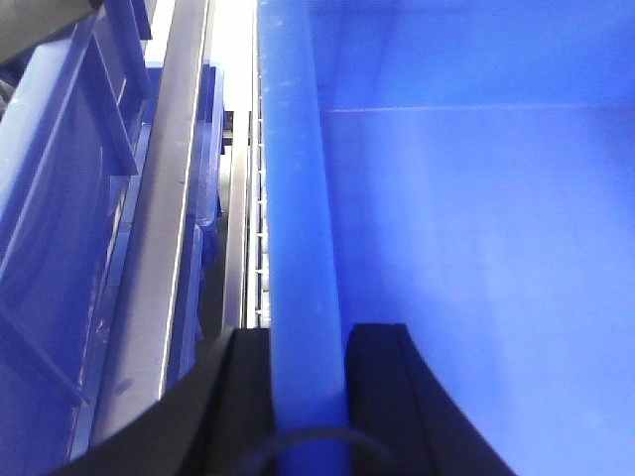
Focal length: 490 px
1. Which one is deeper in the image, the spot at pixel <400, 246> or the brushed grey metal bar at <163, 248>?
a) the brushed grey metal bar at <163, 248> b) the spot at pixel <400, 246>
a
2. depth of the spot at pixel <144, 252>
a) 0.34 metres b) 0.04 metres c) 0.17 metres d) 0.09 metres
a
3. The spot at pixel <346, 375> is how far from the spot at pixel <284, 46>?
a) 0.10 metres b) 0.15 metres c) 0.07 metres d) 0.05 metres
a
